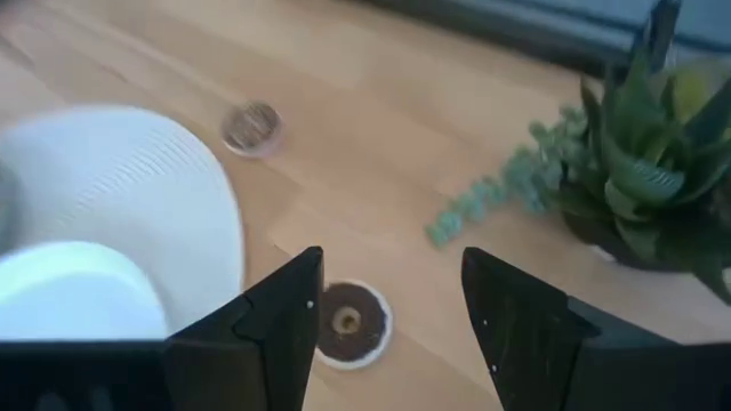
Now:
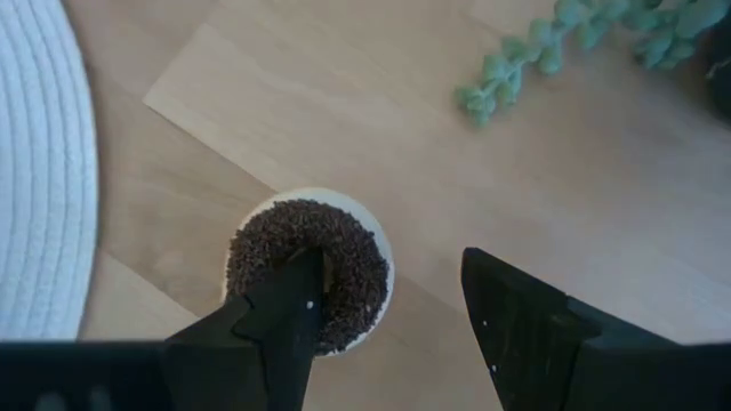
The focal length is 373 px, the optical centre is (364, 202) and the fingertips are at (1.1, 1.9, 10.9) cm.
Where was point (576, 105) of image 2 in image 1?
[493, 237]
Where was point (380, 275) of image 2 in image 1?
[382, 319]
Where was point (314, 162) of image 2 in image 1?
[350, 265]
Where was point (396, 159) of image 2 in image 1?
[392, 263]
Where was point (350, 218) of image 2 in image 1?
[365, 290]
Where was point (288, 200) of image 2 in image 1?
[335, 283]
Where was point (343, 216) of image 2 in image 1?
[361, 289]
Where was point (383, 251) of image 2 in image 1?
[384, 307]
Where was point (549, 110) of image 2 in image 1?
[478, 239]
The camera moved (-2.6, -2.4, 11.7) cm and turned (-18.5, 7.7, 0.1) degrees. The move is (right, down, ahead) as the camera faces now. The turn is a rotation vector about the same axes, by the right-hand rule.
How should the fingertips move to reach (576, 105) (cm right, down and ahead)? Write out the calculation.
In image 1: (493, 237)
Lens distortion: small
With the camera's turn undone = (493, 237) rotated by (18.5, -7.7, -0.1) degrees = (441, 116)
Disparity in x = 441 − 576 = -135 px
Pixels from centre = 441 − 364 = 77 px
Depth = (focal length × move right − pixels from centre × move ahead) ÷ disparity = (373 × (-2.6) − 77 × 11.7) ÷ (-135) = (-969.8 − 900.9) ÷ (-135) = -1870.7 ÷ (-135) = 13.9 cm
Right of the camera = (x − centre x) × depth ÷ focal length = (576 − 364) × 13.9 ÷ 373 = 7.9 cm
Down from the camera = (y − centre y) × depth ÷ focal length = (105 − 202) × 13.9 ÷ 373 = -3.6 cm
From the fingertips = (right, down, depth) − fingertips = (7.9, -3.6, 13.9) − (1.1, 1.9, 10.9) = (6.8, -5.5, 3.0) cm
Would closing now pinch that exact spot? no
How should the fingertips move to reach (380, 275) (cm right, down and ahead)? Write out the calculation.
In image 1: (382, 319)
Lens distortion: small
With the camera's turn undone = (382, 319) rotated by (18.5, -7.7, -0.1) degrees = (332, 195)
Disparity in y = 195 − 275 = -80 px
Pixels from centre = 195 − 202 = -7 px
Depth = (focal length × move down − pixels from centre × move ahead) ÷ disparity = (373 × (-2.4) − (-7) × 11.7) ÷ (-80) = (-895.2 − (-81.9)) ÷ (-80) = -813.3 ÷ (-80) = 10.2 cm
Right of the camera = (x − centre x) × depth ÷ focal length = (380 − 364) × 10.2 ÷ 373 = 0.4 cm
Down from the camera = (y − centre y) × depth ÷ focal length = (275 − 202) × 10.2 ÷ 373 = 2.0 cm
From the fingertips = (right, down, depth) − fingertips = (0.4, 2.0, 10.2) − (1.1, 1.9, 10.9) = (-0.7, 0.1, -0.7) cm
Would closing now pinch that exact spot? yes
